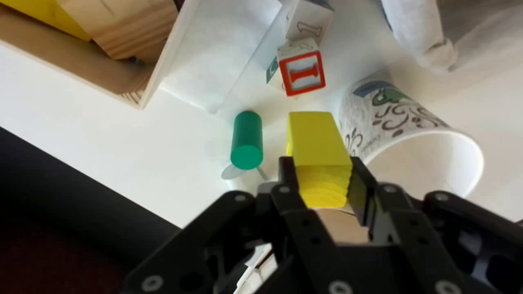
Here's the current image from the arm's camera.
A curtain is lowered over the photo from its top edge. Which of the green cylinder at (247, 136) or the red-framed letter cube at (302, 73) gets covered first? the red-framed letter cube
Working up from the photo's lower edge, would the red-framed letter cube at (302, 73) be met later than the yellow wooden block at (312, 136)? yes
